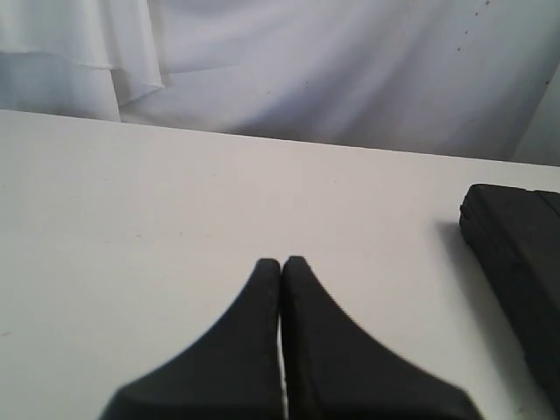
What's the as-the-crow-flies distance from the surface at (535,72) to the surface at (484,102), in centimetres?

10.0 centimetres

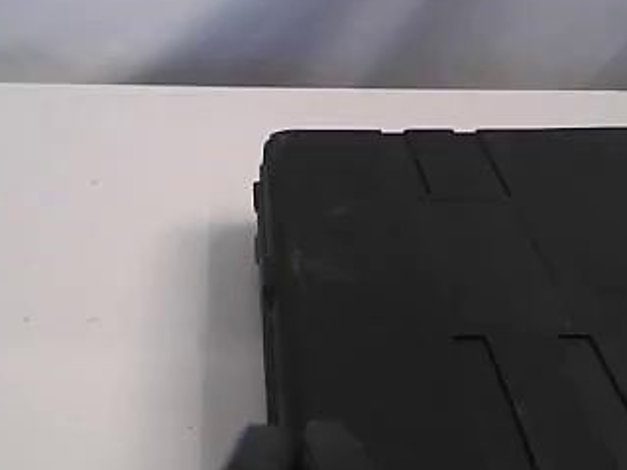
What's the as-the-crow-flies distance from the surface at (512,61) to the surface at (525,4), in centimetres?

5.2 centimetres

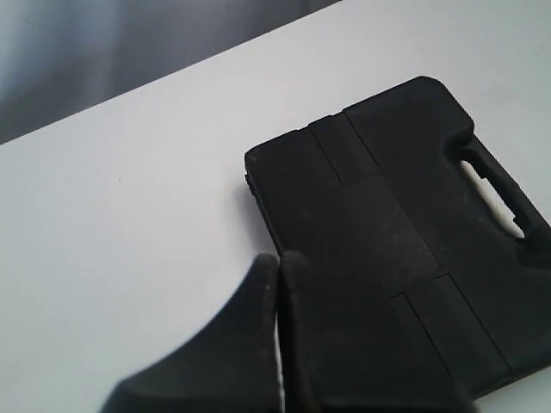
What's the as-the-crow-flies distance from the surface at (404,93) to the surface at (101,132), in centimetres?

37.3 centimetres

